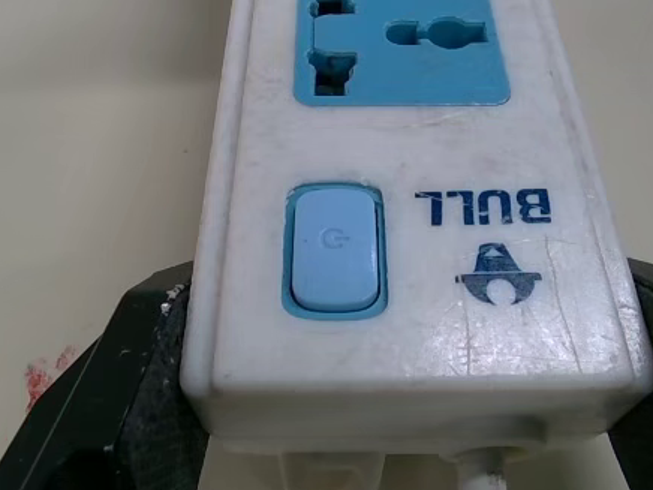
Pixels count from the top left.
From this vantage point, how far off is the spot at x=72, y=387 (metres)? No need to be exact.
0.07 metres
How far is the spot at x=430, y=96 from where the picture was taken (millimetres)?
89 millimetres
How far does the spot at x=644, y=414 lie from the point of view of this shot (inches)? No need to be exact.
3 inches
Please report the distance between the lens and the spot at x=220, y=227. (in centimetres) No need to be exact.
8 centimetres
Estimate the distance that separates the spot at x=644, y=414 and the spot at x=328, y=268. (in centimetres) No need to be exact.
4 centimetres
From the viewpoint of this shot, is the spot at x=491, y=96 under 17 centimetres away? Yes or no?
yes
